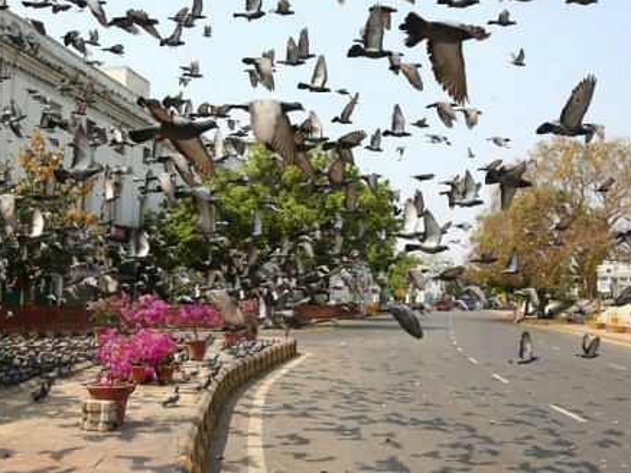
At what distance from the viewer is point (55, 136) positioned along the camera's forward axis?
94.9 feet

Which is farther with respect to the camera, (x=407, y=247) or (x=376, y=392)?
(x=376, y=392)

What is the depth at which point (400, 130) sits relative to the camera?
7.53 meters

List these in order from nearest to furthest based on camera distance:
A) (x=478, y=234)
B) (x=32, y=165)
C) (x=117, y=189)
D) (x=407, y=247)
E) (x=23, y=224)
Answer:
(x=407, y=247) < (x=117, y=189) < (x=23, y=224) < (x=32, y=165) < (x=478, y=234)

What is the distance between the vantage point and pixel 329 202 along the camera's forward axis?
34506 millimetres

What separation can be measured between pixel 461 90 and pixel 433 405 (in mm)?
6187

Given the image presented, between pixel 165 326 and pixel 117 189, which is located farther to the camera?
pixel 165 326

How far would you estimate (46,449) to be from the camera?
20.3ft

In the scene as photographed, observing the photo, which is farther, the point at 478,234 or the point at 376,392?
the point at 478,234

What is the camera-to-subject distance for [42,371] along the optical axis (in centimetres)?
1133

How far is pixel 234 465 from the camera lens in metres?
6.55

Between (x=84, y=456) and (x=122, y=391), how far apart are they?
4.68ft

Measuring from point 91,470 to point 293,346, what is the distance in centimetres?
1304

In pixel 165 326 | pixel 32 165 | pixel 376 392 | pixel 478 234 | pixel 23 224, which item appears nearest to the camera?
pixel 376 392

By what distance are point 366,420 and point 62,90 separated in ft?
17.3

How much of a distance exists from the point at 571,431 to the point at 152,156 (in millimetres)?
5431

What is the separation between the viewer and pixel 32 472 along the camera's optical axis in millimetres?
5405

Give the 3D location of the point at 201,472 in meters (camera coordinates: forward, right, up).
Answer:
(6.12, -0.92, -1.91)

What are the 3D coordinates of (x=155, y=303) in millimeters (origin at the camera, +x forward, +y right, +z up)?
(13081, -2767, -1159)

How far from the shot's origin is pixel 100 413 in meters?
7.00

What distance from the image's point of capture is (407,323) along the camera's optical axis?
19.1ft

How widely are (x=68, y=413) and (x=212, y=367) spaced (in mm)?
3022

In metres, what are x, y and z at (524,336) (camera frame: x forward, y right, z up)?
(9.11, 2.55, -1.22)
